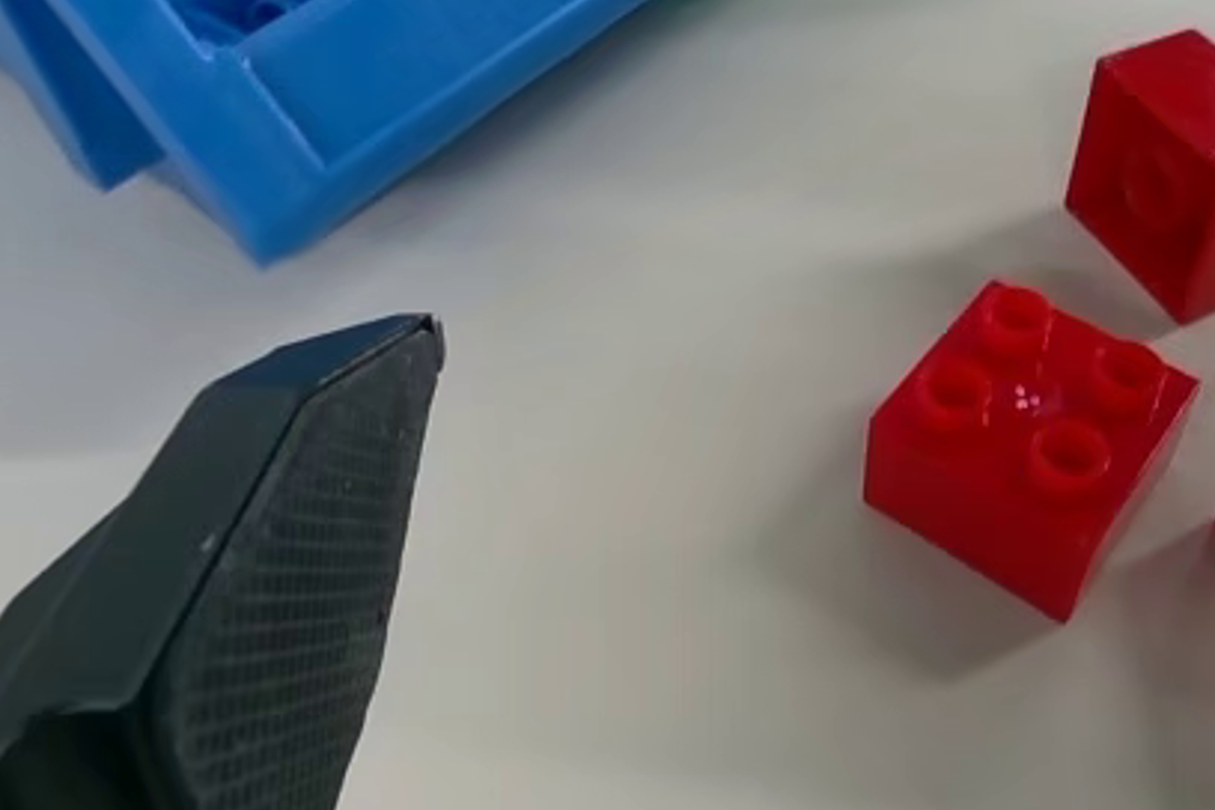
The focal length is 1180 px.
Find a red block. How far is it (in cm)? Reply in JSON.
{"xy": [1016, 442], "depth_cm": 14.6}
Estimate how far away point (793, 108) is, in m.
0.223
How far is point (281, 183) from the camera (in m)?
0.172
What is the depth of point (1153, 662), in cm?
14.1
